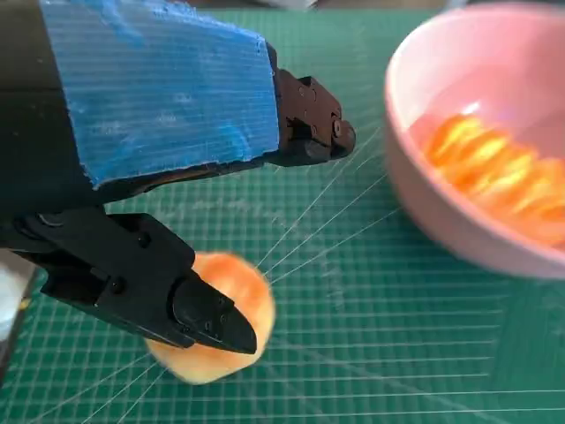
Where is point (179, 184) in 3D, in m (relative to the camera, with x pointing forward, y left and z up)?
(0.284, 0.084, 0.025)

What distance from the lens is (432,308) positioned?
0.24 meters

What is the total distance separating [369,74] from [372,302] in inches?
9.19

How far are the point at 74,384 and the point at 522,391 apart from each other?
27.8cm

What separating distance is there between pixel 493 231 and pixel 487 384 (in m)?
0.12

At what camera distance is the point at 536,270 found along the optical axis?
0.546 feet

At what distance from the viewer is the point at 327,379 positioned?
0.711 ft

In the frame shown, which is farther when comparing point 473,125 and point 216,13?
point 216,13

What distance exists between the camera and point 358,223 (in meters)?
0.27

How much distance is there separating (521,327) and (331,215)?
0.492 feet

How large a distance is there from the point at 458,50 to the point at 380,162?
100 millimetres

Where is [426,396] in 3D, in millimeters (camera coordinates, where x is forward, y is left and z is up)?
(212, -90, -112)

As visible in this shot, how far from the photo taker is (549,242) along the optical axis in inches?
8.62

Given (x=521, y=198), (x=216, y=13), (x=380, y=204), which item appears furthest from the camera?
(x=216, y=13)

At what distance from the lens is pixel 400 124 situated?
0.20 metres

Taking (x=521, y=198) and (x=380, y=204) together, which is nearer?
(x=521, y=198)

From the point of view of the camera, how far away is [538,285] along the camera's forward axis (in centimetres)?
24.6

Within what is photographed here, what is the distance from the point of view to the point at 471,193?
0.23 m

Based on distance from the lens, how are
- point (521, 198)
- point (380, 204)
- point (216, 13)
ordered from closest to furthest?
point (521, 198)
point (380, 204)
point (216, 13)

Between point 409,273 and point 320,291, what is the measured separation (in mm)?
66

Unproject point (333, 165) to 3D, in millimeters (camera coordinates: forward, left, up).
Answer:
(296, -44, 41)

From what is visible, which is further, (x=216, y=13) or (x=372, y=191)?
(x=216, y=13)

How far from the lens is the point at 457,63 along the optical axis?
263 mm
